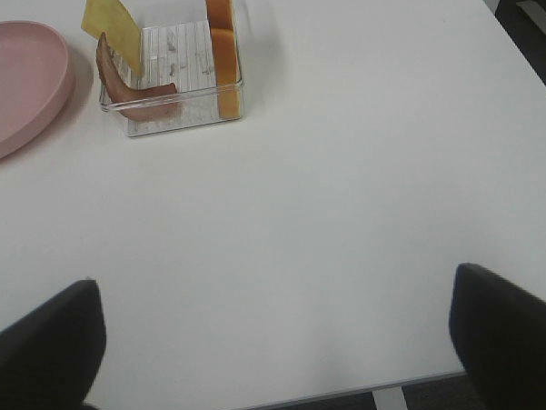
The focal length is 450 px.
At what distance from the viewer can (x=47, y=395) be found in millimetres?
94

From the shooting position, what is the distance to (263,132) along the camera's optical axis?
1.433ft

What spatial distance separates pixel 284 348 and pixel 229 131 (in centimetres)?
21.4

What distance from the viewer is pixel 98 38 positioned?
0.44 meters

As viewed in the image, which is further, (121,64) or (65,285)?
(121,64)

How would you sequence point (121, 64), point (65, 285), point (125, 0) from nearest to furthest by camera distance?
1. point (65, 285)
2. point (121, 64)
3. point (125, 0)

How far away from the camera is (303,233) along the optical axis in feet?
1.23

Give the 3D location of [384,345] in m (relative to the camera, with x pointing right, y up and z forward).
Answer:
(0.077, -0.097, 0.321)

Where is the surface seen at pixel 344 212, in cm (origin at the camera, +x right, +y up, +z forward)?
(6.0, -0.6, 38.1)

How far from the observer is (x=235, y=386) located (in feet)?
1.03

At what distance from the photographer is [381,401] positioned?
315mm

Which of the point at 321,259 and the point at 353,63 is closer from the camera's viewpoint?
the point at 321,259

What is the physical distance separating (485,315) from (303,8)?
0.50m

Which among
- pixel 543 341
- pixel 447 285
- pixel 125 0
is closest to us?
pixel 543 341

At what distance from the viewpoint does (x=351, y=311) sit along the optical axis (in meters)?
0.34

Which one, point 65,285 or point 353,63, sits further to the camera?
point 353,63

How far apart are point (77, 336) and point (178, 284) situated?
10.12 inches

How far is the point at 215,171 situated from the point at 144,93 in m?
0.12

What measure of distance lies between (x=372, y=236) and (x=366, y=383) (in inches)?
4.33

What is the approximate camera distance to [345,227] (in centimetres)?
37.3

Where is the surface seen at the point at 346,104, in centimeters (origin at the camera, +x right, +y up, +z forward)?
(7.3, 10.0, 44.6)

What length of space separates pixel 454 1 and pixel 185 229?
399mm

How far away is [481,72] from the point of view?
0.45 metres
